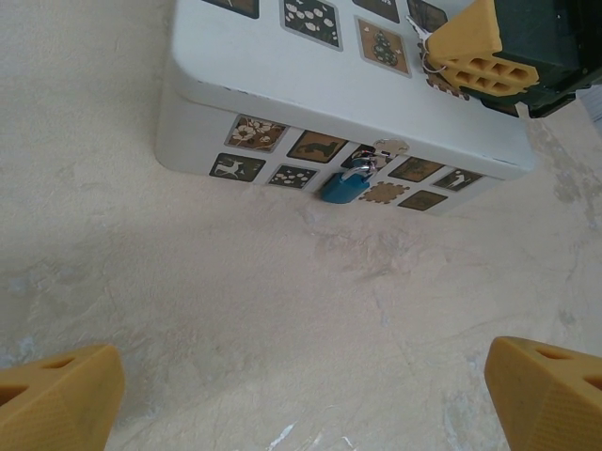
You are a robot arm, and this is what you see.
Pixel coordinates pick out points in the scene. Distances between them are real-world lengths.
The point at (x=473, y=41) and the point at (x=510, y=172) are 9.2 centimeters apart.
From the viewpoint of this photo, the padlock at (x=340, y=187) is 24.2 centimeters away.
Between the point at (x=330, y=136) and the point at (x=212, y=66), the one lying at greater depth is the point at (x=330, y=136).
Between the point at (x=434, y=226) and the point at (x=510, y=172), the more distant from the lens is the point at (x=434, y=226).
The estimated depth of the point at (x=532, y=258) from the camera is 35.0 centimeters.
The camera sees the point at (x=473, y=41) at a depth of 20.1 centimeters.
